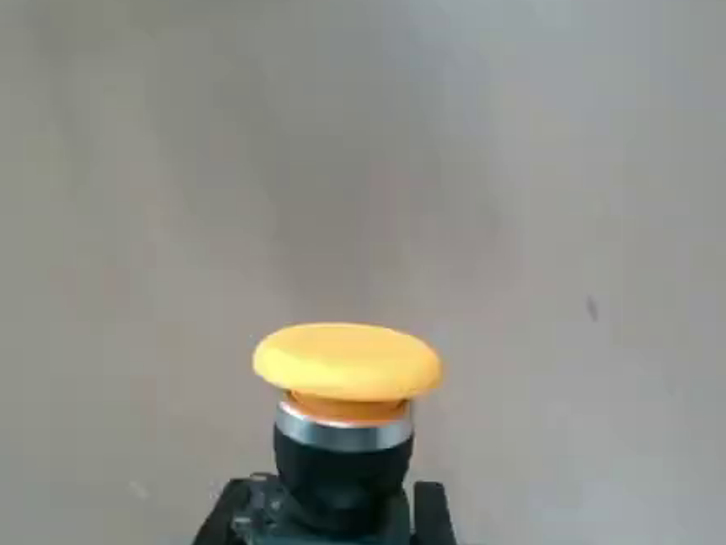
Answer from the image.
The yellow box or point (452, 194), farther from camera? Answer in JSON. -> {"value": null}
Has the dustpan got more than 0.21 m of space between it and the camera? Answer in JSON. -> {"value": null}
